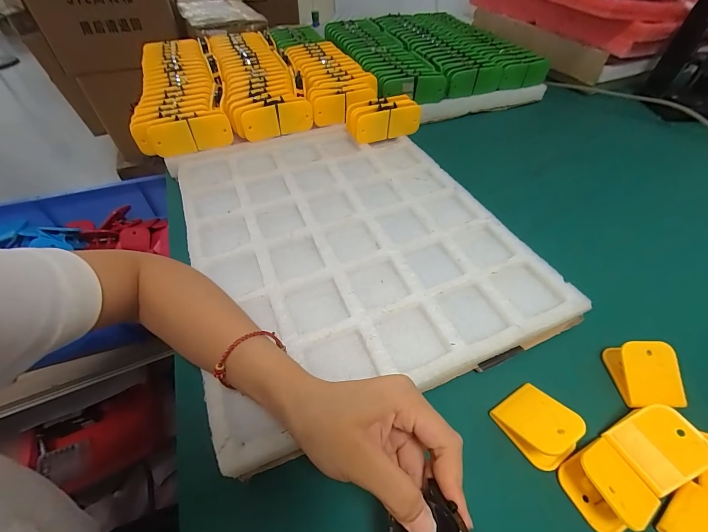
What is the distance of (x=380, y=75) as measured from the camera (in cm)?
60.1

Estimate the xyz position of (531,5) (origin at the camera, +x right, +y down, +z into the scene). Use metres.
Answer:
(0.412, -0.607, 0.748)

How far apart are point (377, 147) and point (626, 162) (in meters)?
0.421

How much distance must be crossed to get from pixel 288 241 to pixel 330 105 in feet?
0.926

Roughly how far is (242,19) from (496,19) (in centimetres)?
111.8

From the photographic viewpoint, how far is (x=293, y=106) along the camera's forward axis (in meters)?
0.508

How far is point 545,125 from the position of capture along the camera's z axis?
603mm

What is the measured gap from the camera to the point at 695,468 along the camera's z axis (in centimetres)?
23.3

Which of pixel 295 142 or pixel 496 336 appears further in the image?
pixel 295 142

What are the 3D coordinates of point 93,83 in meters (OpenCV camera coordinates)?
(-1.128, -0.790, 1.391)

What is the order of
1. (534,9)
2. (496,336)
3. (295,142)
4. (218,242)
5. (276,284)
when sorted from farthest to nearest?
1. (534,9)
2. (295,142)
3. (218,242)
4. (276,284)
5. (496,336)

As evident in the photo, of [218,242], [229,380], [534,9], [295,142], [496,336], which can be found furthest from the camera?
[534,9]

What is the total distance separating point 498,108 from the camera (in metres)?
0.655

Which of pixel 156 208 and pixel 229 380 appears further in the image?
pixel 156 208

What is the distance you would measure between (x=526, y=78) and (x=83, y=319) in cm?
79.5

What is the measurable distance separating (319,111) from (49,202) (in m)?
0.459

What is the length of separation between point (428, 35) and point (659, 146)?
515 mm

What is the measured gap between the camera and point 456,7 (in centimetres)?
103.9

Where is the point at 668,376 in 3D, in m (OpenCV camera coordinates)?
(0.278, 0.098, 0.283)

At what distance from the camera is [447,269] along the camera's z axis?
36.6 cm

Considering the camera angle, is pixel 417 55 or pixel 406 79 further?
pixel 417 55

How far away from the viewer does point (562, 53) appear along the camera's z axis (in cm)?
72.0

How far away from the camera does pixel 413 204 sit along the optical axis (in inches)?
16.55
